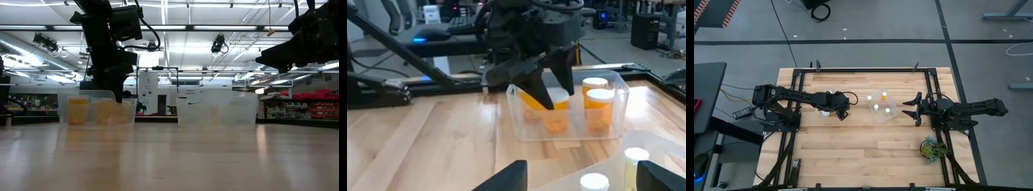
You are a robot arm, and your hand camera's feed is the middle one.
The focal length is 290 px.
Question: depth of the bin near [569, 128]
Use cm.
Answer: Approximately 48.0 centimetres.

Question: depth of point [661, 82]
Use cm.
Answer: Approximately 69.7 centimetres.

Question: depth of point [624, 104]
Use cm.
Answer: Approximately 47.9 centimetres.

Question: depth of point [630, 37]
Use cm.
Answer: Approximately 540.2 centimetres.

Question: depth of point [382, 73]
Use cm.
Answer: Approximately 74.1 centimetres.

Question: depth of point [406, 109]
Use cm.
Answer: Approximately 67.8 centimetres.

